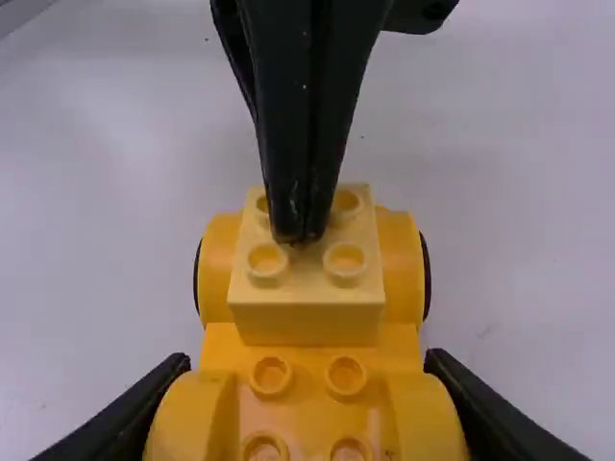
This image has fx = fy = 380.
lateral gap from the jaws to the small yellow block at (317, 293):
Right 0.1 centimeters.
vertical end effector jog to the small yellow block at (317, 293) in wrist frame:
Up 2.9 centimeters.
